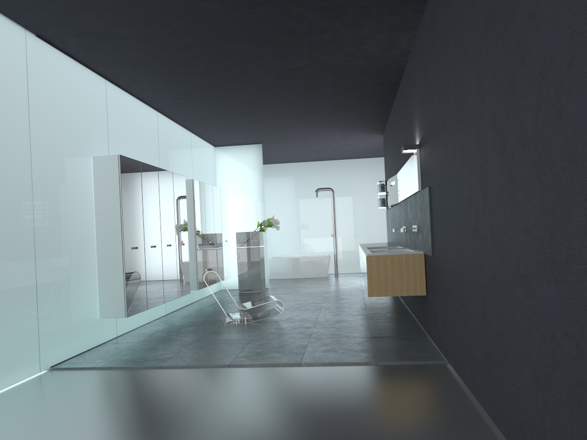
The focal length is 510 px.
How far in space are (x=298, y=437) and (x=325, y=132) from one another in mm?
9531

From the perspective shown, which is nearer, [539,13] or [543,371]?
[539,13]

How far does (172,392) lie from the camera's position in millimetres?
4666

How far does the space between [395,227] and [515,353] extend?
7505 mm

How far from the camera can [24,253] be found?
5.41 metres

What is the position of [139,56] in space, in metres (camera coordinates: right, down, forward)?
(-2.01, -2.27, 6.61)

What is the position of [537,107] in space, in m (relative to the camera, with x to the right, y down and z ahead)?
(1.18, -0.60, 2.46)

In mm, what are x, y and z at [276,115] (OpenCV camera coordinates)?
(-351, -2326, 10217)

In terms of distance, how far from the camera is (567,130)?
214 centimetres

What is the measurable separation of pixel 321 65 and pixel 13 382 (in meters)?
5.51

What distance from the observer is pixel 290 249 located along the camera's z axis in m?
17.0

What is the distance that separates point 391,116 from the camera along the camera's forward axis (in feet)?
33.9

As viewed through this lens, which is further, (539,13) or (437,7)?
(437,7)

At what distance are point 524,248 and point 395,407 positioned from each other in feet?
6.13

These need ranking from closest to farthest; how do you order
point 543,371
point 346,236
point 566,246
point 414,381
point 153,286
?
point 566,246 < point 543,371 < point 414,381 < point 153,286 < point 346,236

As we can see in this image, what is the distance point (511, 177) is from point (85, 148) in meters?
5.62

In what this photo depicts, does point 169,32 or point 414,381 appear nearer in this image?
point 414,381

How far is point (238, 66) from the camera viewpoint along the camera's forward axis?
7.19 m

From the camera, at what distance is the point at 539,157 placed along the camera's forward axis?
247 centimetres

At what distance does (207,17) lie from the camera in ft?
18.2

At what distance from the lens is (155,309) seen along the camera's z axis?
887 centimetres

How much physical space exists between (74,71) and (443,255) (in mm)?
5140

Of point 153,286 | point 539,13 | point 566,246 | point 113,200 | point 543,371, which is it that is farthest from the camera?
point 153,286
